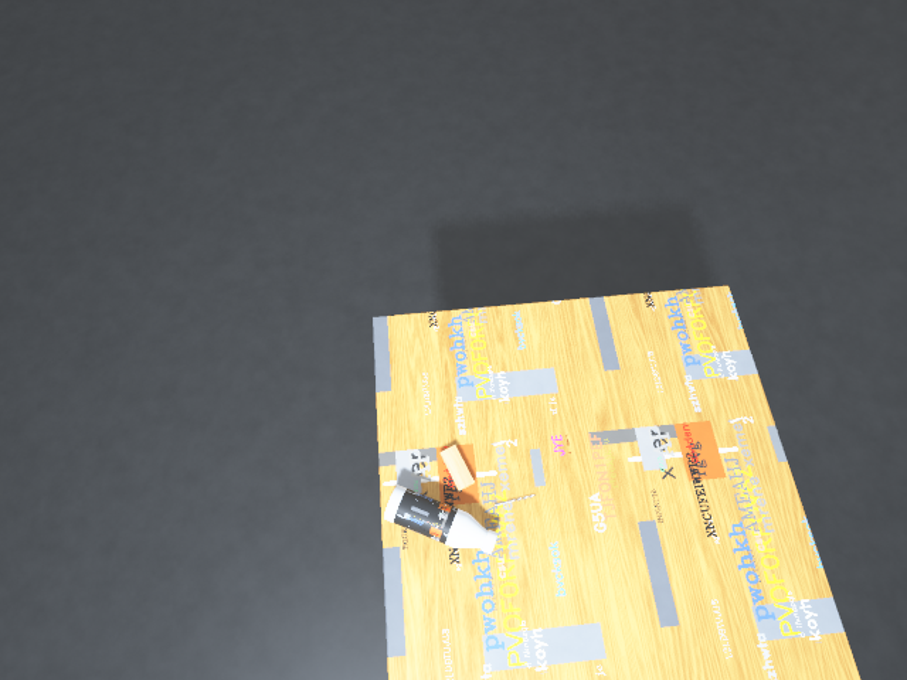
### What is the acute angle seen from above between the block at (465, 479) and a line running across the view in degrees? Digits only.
63

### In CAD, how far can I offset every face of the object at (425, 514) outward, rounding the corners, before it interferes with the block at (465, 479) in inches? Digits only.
1.1

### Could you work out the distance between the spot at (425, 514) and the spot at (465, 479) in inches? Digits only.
3.3

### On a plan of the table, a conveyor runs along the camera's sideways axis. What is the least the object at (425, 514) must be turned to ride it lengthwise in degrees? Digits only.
21

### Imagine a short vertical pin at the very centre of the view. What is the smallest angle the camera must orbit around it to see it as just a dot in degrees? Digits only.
23

